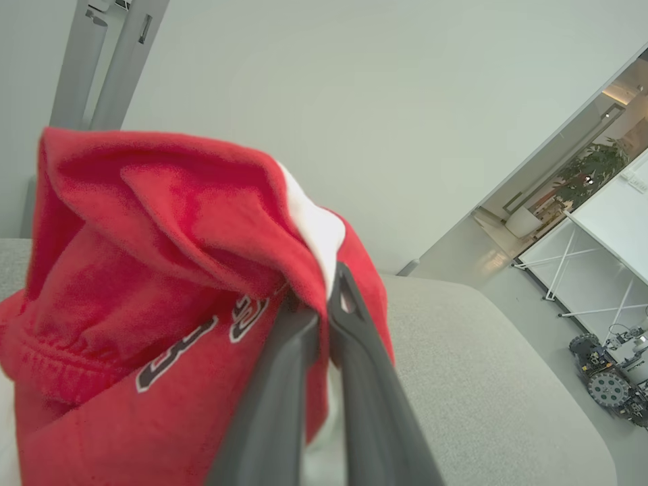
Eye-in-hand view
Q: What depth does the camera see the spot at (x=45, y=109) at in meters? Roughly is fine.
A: 0.40 m
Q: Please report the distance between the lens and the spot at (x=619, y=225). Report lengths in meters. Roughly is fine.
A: 2.94 m
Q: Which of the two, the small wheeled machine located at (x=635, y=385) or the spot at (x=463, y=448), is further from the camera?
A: the small wheeled machine located at (x=635, y=385)
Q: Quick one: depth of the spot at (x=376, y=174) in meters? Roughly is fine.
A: 0.76 m
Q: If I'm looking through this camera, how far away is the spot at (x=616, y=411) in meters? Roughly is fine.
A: 2.17 m
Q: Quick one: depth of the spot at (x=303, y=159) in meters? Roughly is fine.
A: 0.64 m
